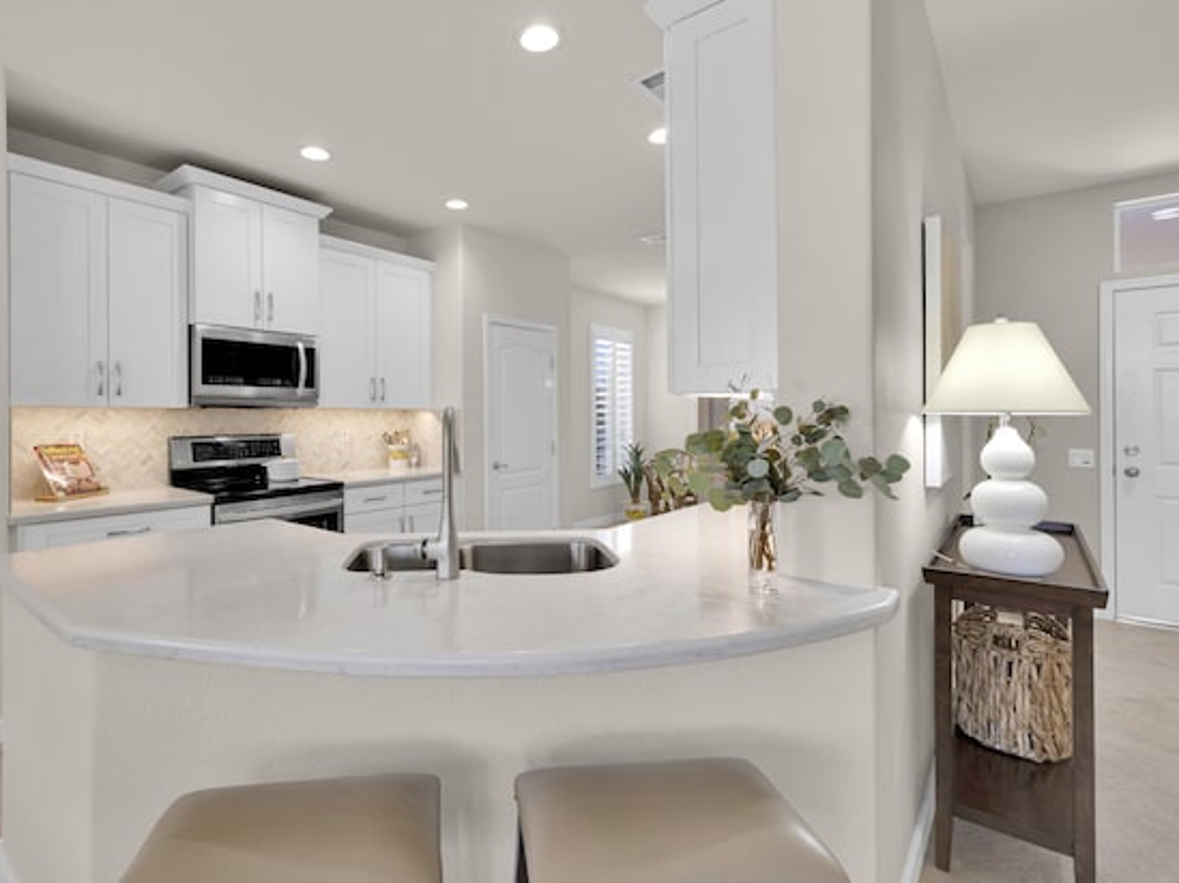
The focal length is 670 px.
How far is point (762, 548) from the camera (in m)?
1.629
